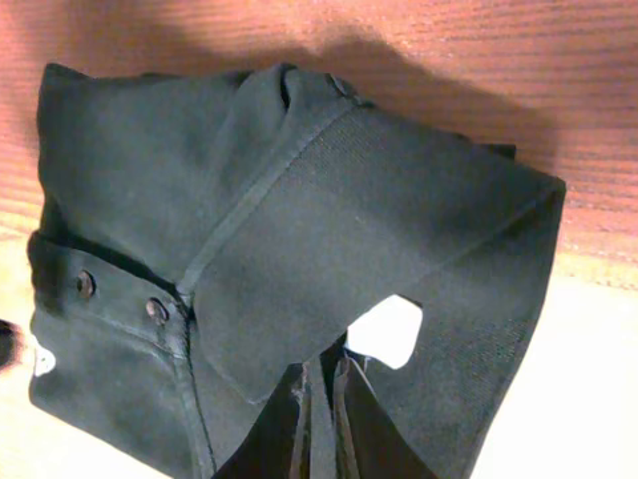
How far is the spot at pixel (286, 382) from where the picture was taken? About 3.2 in.
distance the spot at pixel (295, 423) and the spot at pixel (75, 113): About 9.1 in.
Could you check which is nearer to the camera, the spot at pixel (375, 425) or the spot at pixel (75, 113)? The spot at pixel (375, 425).
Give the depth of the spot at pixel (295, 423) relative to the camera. About 2.6 in.
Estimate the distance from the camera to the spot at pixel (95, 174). About 9.1 in.
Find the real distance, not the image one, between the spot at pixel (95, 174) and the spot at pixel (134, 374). About 4.4 in.
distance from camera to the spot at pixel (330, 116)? About 7.0 in.
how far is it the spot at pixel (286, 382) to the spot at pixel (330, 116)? About 4.9 in.
